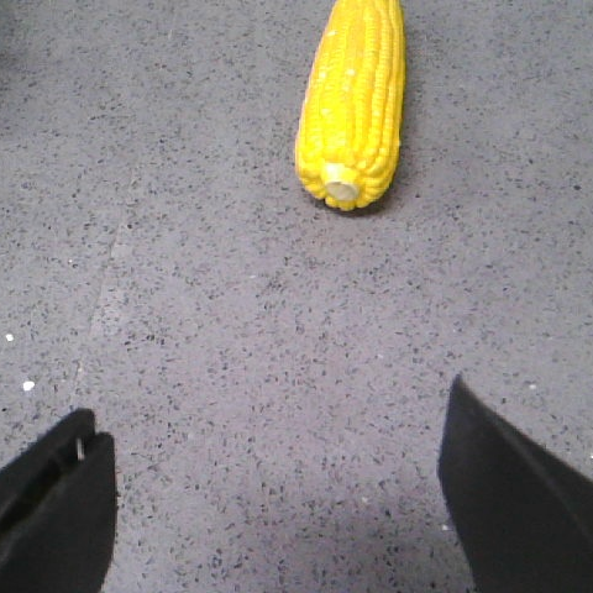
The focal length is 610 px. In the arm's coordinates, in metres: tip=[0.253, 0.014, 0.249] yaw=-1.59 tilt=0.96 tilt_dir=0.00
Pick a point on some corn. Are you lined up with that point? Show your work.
Corn: pixel (352, 111)
Going straight down, the gripper lands at: (290, 573)
Error right in the picture ≈ 0.038 m
Error up in the picture ≈ 0.191 m
Picture right, in the arm's axes = (cos(yaw), sin(yaw)) = (cos(-1.59), sin(-1.59)) = (-0.019, -1.000)
Picture up, in the arm's axes = (-sin(yaw), cos(yaw)) = (1.000, -0.019)
Move = error right × picture right + error up × picture up = 0.038 × (-0.019, -1.000) + 0.191 × (1.000, -0.019) = (0.190, -0.042) m
New position = tip + move = (0.253, 0.014) + (0.190, -0.042) = (0.443, -0.028) m
Length of the move = √(0.190² + (-0.042)²) = 0.195 m
Lined up (within 0.02 m)? 0.195 ≥ 0.02, so no
